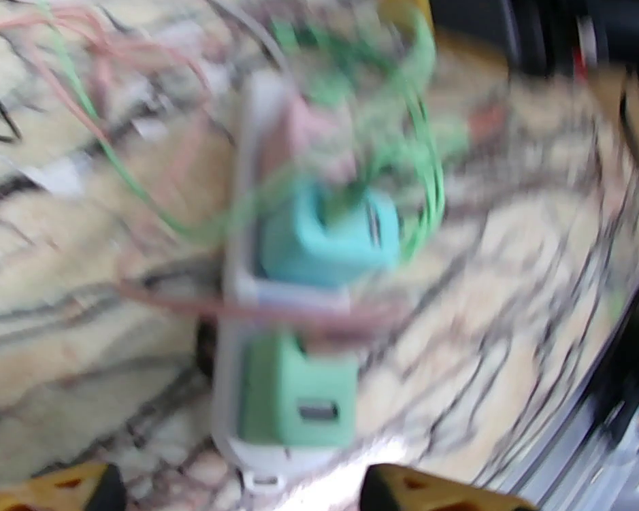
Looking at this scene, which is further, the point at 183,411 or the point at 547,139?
the point at 547,139

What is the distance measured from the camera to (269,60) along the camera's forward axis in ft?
0.873

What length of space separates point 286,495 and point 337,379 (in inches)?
3.48

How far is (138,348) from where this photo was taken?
17.8cm

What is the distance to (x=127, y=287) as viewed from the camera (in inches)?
7.28

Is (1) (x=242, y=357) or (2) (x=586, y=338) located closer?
(1) (x=242, y=357)

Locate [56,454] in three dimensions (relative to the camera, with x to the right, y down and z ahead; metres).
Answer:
(-0.103, 0.082, 0.148)

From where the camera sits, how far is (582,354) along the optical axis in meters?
0.297

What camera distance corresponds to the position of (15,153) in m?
0.182

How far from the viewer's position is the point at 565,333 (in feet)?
0.966

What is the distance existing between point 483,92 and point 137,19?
0.280m

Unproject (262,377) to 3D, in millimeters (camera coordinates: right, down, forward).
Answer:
(-17, 38, 139)

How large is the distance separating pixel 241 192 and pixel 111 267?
0.220ft

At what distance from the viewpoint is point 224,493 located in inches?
6.72

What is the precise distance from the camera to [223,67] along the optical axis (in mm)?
250

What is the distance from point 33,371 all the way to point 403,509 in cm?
15.8

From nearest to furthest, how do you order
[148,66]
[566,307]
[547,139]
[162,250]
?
[162,250], [148,66], [566,307], [547,139]

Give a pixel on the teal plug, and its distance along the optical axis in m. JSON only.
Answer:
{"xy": [317, 246], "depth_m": 0.145}
